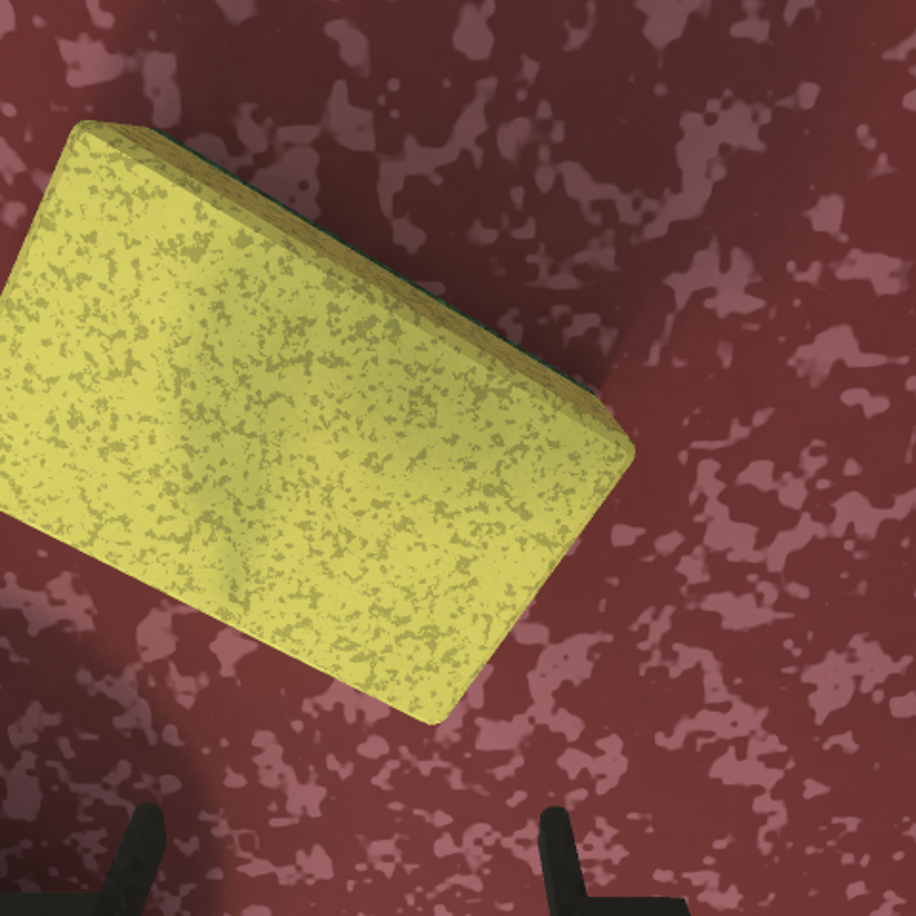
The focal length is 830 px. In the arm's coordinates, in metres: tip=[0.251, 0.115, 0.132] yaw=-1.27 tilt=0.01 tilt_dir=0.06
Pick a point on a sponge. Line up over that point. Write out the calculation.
Sponge: at (273, 424)
Spot straight below the gripper: (372, 613)
Gap right in the image: about -0.015 m
Gap up in the image: about 0.060 m
Image right, in the arm's axes = (cos(yaw), sin(yaw)) = (cos(-1.27), sin(-1.27)) = (0.296, -0.955)
Image up, in the arm's axes = (-sin(yaw), cos(yaw)) = (0.955, 0.296)
Move = gap right * image right + gap up * image up = -0.015 * (0.296, -0.955) + 0.060 * (0.955, 0.296) = (0.053, 0.032) m
New position = tip + move = (0.251, 0.115) + (0.053, 0.032) = (0.304, 0.147) m
Length of the move = sqrt(0.053^2 + 0.032^2) = 0.062 m
Lined up to begin with (within 0.02 m)? 0.062 >= 0.02, so no
